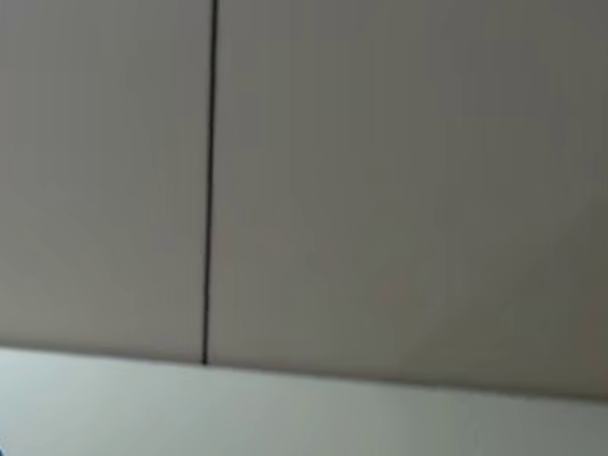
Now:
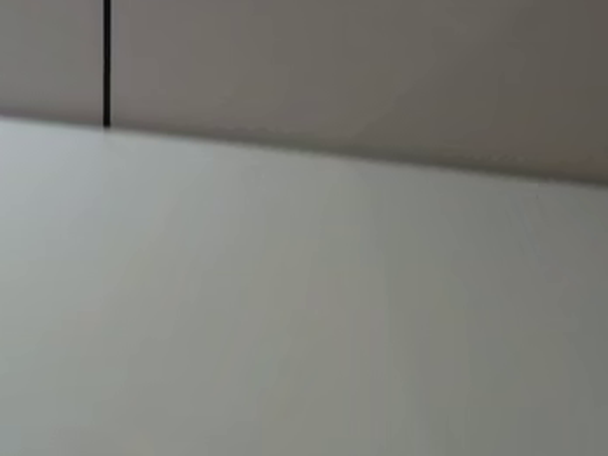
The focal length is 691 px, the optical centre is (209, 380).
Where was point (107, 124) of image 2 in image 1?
[205, 362]
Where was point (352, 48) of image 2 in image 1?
[385, 306]
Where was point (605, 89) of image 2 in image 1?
[589, 330]
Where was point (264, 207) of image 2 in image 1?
[320, 424]
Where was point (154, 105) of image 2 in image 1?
[240, 346]
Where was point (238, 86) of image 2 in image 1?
[302, 332]
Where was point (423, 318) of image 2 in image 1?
out of view
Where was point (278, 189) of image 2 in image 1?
[332, 410]
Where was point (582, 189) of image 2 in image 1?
[584, 403]
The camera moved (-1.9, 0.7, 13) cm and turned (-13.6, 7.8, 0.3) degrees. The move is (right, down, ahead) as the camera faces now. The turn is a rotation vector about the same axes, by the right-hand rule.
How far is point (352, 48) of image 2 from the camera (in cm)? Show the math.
Match in image 1: (385, 306)
Lens distortion: small
With the camera's turn undone = (385, 306) rotated by (13.6, -7.8, -0.3) degrees = (293, 136)
Parallax in y = 136 − 48 = 88 px
Pixels from centre = 136 − 380 = -244 px
Depth = (focal length × move down − pixels from centre × move ahead) ÷ parallax = (691 × 0.7 − (-244) × 13) ÷ 88 = (483.7 − (-3172)) ÷ 88 = 3655.7 ÷ 88 = 41.5 cm
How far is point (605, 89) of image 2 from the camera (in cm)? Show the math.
Match in image 1: (589, 330)
Lens distortion: small
With the camera's turn undone = (589, 330) rotated by (13.6, -7.8, -0.3) degrees = (487, 166)
Parallax in x = 487 − 605 = -118 px
Pixels from centre = 487 − 209 = 278 px
Depth = (focal length × move right − pixels from centre × move ahead) ÷ parallax = (691 × (-1.9) − 278 × 13) ÷ (-118) = (-1312.9 − 3614) ÷ (-118) = -4926.9 ÷ (-118) = 41.8 cm
